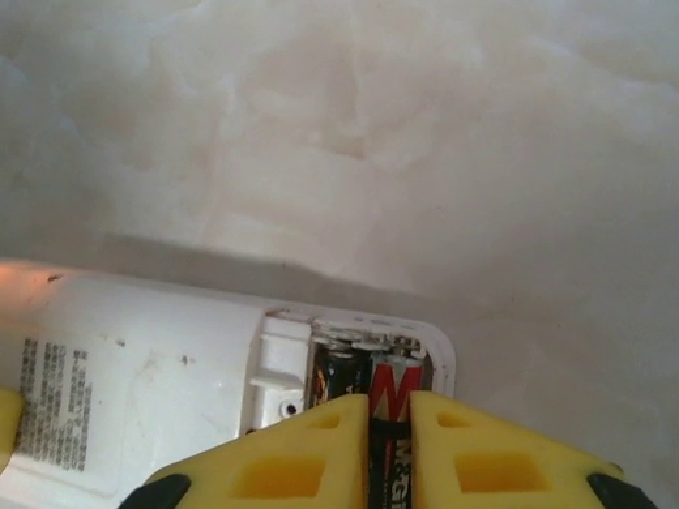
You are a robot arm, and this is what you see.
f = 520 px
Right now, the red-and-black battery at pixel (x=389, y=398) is 0.004 m from the gripper tips.
